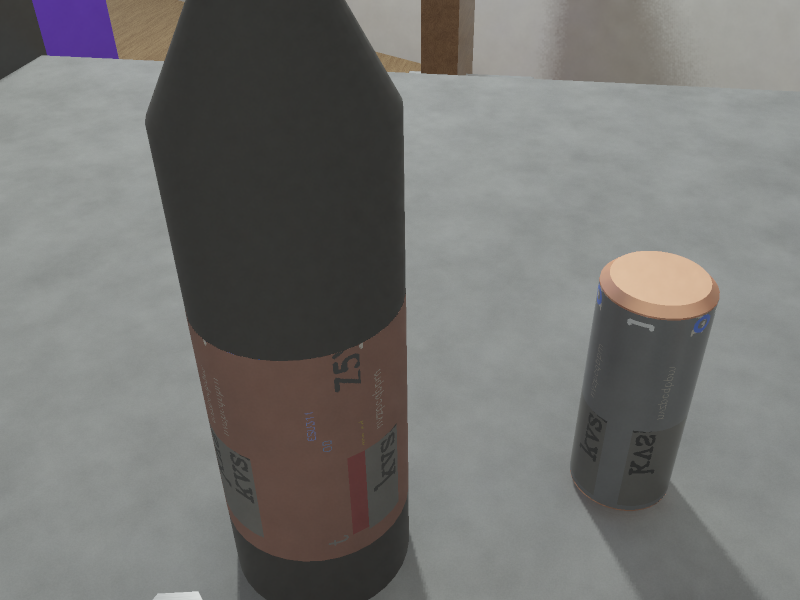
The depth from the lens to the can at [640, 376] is 35.9 centimeters.
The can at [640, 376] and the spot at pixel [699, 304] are 4.3 centimeters apart.
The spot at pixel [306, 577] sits 35.3 centimeters from the camera.
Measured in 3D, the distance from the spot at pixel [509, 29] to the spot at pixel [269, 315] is 295.2 centimeters.
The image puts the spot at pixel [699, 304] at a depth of 34.1 centimeters.
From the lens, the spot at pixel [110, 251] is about 63.8 centimeters away.
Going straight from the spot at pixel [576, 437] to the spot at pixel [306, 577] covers 15.9 centimeters.
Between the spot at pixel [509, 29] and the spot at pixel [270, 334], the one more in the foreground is the spot at pixel [270, 334].
